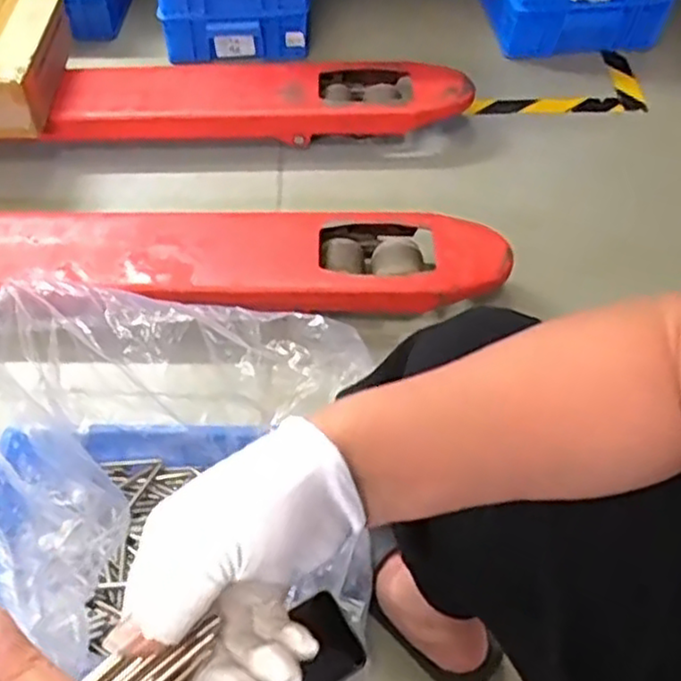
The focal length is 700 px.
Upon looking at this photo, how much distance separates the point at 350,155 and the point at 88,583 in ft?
2.756

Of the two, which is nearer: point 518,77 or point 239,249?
point 239,249

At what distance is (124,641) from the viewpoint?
0.278 meters

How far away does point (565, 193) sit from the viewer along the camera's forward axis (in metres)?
1.227

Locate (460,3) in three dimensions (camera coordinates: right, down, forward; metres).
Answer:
(0.245, -0.694, 1.443)

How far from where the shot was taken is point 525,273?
48.94 inches

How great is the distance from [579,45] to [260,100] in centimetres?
64.3

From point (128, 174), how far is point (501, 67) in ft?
2.494

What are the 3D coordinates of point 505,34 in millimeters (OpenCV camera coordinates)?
(320, -600, 1389)

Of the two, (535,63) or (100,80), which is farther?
(535,63)

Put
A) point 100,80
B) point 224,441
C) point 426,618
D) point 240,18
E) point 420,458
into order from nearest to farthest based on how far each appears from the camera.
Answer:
point 420,458
point 426,618
point 224,441
point 100,80
point 240,18

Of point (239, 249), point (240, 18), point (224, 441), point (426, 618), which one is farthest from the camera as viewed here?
point (240, 18)

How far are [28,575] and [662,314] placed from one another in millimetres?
493

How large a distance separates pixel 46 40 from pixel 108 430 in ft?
2.441

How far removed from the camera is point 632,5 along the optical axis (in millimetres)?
1321

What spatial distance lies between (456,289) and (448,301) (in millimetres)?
20

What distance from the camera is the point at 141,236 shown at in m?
0.995

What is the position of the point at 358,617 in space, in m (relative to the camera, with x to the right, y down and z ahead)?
(0.015, 0.266, 0.701)

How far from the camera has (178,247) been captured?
39.07 inches

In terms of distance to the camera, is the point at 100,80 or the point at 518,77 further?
the point at 518,77

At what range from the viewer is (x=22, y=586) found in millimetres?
533

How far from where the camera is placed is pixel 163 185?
1.209 m

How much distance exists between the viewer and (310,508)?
0.308 meters
